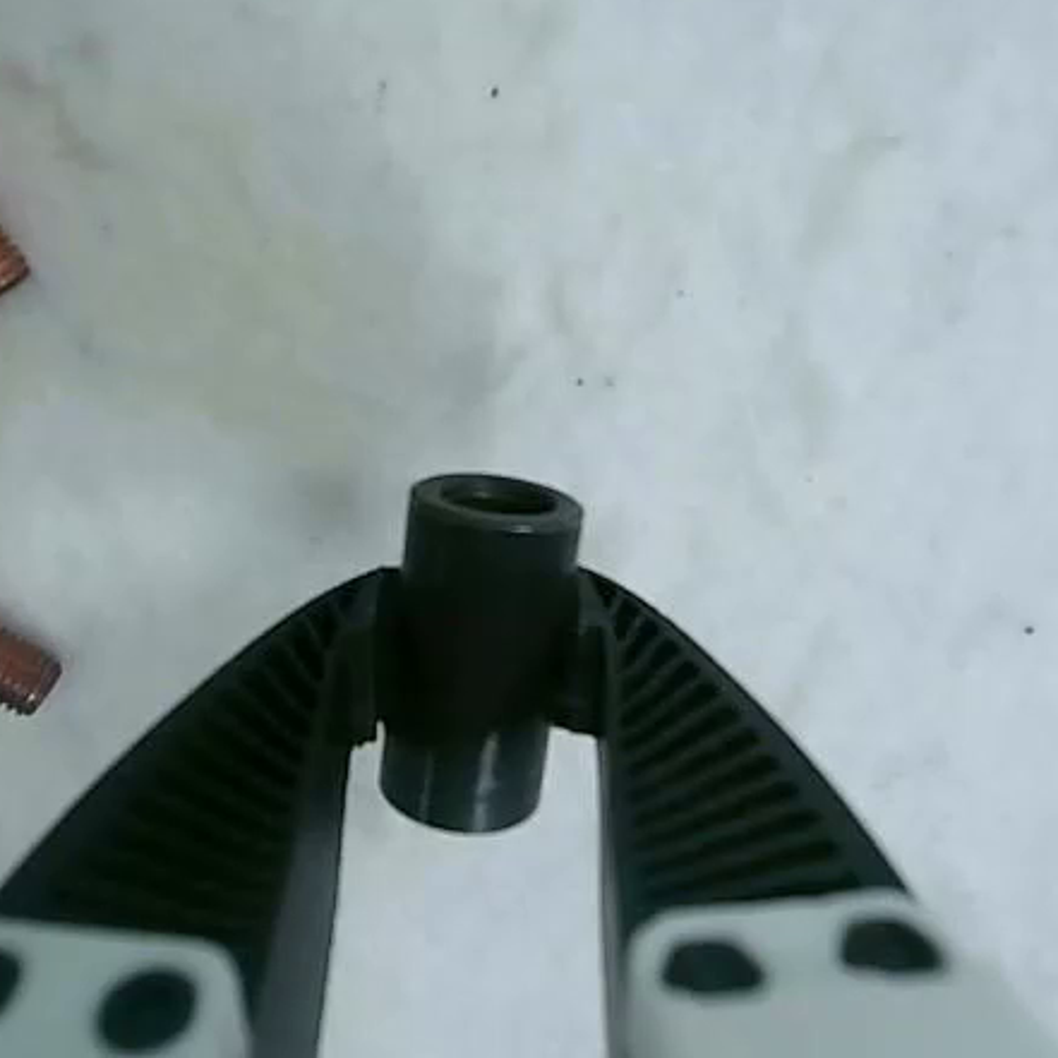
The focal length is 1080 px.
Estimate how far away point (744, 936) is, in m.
0.08
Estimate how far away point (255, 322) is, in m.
0.14
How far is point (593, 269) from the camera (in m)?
0.14
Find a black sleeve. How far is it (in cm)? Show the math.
Position in the image: (483, 639)
Edges: (469, 833), (487, 476)
Apparent size = √((487 − 469)² + (833 − 476)²) = 357 px
True size ≈ 4.3 cm
Distance from the camera = focal length × true size ÷ apparent size = 1080 × 4.3 ÷ 357 = 13.0 cm
